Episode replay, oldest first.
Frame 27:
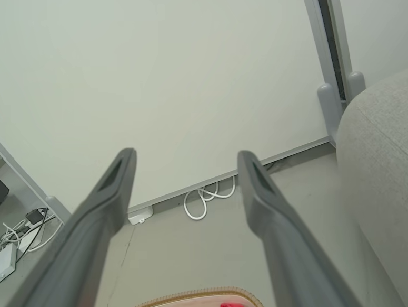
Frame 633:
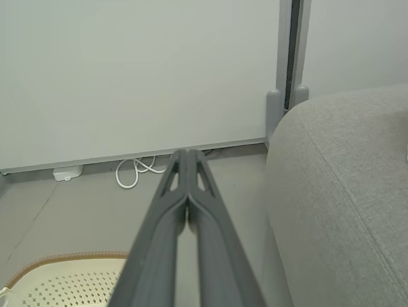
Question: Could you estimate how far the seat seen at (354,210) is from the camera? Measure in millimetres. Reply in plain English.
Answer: Relative to the camera, the seat seen at (354,210) sits at a depth of 270 millimetres.

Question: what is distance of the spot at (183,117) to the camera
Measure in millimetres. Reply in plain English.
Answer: The spot at (183,117) lies at roughly 790 millimetres from the camera.

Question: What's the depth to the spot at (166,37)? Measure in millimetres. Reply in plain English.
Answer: The image puts the spot at (166,37) at a depth of 647 millimetres.

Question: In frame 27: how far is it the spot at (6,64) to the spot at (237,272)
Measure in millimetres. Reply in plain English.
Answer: The spot at (6,64) and the spot at (237,272) are 830 millimetres apart.

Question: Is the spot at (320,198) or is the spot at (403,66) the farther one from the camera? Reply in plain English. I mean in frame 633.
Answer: Measured from the camera, the farther of the spot at (320,198) and the spot at (403,66) is the spot at (403,66).

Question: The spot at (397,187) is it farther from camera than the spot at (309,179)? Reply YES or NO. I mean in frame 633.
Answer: NO

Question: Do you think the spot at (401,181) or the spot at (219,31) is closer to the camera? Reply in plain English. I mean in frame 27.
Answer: Comparing the spot at (401,181) and the spot at (219,31), the smaller distance from the camera belongs to the spot at (401,181).

